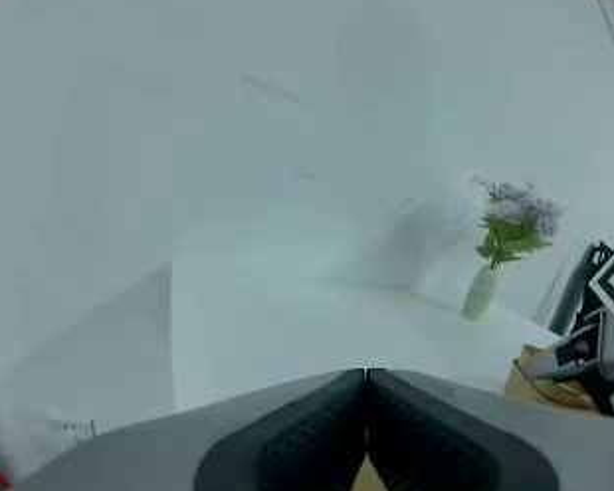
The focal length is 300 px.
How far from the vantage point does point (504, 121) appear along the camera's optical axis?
672 mm

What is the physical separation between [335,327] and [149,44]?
19.21 inches

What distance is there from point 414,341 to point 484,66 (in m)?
0.67

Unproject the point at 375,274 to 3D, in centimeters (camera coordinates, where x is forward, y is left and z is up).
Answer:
(65.7, -15.2, -6.6)

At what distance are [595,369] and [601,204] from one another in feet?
6.02

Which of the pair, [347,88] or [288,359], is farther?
[347,88]

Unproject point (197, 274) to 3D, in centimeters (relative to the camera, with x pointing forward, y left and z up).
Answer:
(46.2, 17.0, -4.5)

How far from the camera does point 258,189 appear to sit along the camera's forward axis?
495 millimetres

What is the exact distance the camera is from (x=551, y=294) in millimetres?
1225

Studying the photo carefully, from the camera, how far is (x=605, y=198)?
125.4 cm

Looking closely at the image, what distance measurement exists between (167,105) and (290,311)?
34.9 cm

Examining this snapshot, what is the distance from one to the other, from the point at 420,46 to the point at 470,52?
165 mm

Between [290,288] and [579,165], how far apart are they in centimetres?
136.0

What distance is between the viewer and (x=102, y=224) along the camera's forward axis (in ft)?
1.38

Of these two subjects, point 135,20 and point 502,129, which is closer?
point 135,20

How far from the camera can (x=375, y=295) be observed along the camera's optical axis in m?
0.61

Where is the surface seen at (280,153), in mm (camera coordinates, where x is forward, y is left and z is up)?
(488, 47, 152)

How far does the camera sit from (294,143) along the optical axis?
0.49 meters

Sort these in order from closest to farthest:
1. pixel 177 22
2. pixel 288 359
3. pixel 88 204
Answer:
pixel 288 359, pixel 177 22, pixel 88 204

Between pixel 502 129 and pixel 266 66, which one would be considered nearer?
pixel 266 66

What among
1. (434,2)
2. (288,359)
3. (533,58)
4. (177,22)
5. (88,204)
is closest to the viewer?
(288,359)

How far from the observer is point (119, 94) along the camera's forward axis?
37.0 cm

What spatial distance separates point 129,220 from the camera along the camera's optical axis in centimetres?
43.5
